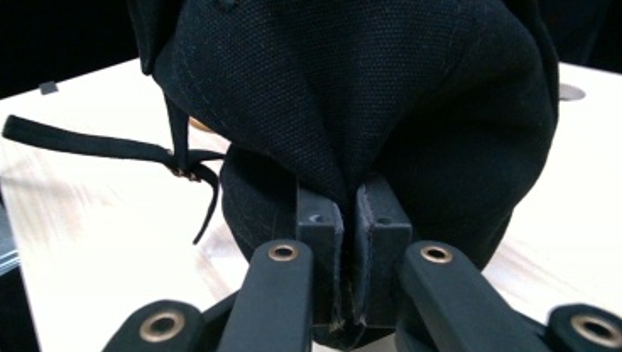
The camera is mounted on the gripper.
In terms of distance from the camera, does the loose strap at x=102, y=151 exceed the point at x=320, y=144? Write 1 for yes and 0 for no.
1
Going by depth from the camera, is the point at x=212, y=70 the nearer one relative to the point at x=218, y=220? Write 1 for yes and 0 for no.
1
distance from camera to the point at x=257, y=66? (Unit: inches) No need to be exact.
Estimated at 3 inches.
Tell me how far it is between the loose strap at x=102, y=151 and the point at x=320, y=144. (Unit: inches) No need to be exact.
About 7 inches, straight-line.
Tell me how far it is between the point at x=421, y=192 and the point at x=257, y=66. (Unit: inches) No need to be exact.
About 2 inches, straight-line.
